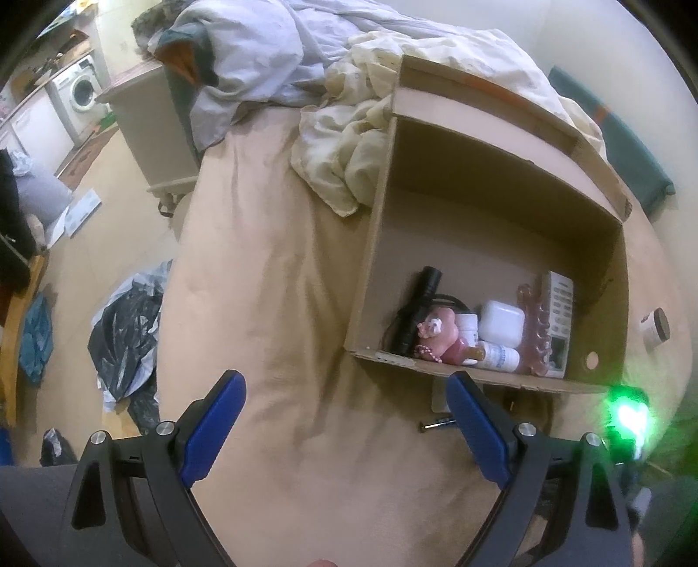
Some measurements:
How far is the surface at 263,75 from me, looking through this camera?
~30.0 centimeters

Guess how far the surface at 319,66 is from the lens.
~39.2 centimeters

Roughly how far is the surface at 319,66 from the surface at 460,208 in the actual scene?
~42.2 centimeters

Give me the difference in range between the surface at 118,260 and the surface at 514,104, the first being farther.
~52.7 centimeters

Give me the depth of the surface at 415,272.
~26.1 centimeters

